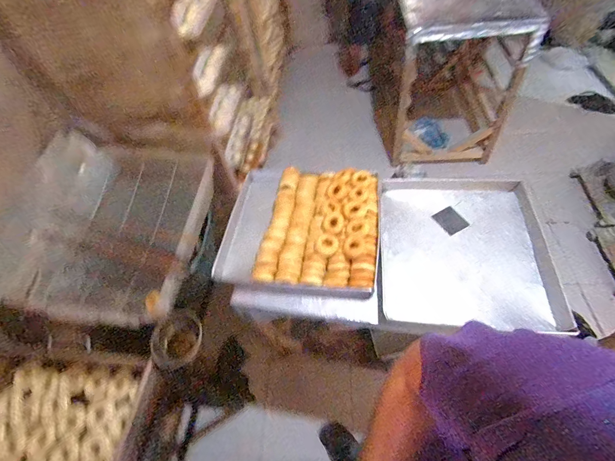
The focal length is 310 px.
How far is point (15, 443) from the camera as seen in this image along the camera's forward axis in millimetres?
786

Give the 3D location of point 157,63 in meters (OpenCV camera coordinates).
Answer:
(-0.533, -0.595, 1.116)

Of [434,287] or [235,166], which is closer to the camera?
[434,287]

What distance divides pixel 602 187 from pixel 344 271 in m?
1.927

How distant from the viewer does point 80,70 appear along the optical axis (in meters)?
1.101

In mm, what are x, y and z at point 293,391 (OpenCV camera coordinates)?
(-64, 740, 1437)

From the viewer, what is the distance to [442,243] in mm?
1026

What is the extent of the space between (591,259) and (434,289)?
1400 mm

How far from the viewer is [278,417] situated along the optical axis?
144.6cm

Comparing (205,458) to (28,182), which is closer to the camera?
(28,182)

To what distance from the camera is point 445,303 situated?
0.929 meters

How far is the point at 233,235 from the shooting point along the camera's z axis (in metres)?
1.092

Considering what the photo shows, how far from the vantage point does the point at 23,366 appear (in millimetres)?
888

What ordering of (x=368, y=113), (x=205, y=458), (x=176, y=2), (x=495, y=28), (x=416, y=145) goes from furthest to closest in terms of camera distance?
1. (x=368, y=113)
2. (x=416, y=145)
3. (x=495, y=28)
4. (x=205, y=458)
5. (x=176, y=2)

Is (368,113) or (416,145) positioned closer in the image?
(416,145)

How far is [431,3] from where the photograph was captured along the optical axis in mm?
1875

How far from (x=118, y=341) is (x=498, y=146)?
242.5 centimetres

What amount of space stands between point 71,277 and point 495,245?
4.462 ft

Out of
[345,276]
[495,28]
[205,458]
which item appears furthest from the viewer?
[495,28]

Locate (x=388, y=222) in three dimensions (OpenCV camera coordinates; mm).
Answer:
(274, -28, 1060)

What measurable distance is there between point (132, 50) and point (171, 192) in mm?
497

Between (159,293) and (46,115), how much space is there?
2.591 feet

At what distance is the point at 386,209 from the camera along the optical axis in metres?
1.090
